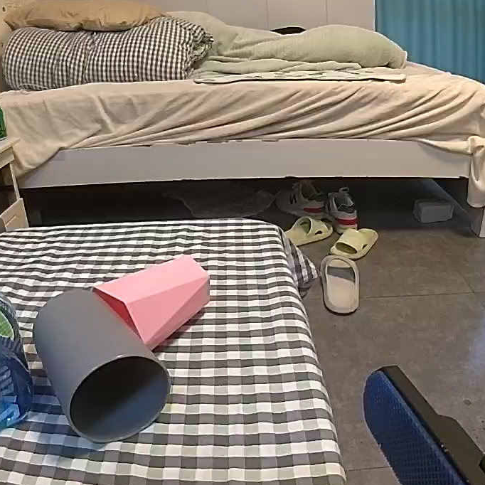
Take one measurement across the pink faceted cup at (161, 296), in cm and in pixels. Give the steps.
Actual span ≈ 5.7 cm
Edge pixels: (140, 270), (184, 323)
Span in the image = sqrt((184 - 140)^2 + (323 - 270)^2) = 69 px
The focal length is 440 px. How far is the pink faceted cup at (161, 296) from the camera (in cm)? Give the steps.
Depth = focal length * actual span / span in the image = 440 * 5.7 / 69 = 36.3 cm
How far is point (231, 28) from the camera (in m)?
1.900
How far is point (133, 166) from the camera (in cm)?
152.2
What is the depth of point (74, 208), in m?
1.938
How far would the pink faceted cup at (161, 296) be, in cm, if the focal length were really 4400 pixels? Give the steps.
Depth = focal length * actual span / span in the image = 4400 * 5.7 / 69 = 363.5 cm
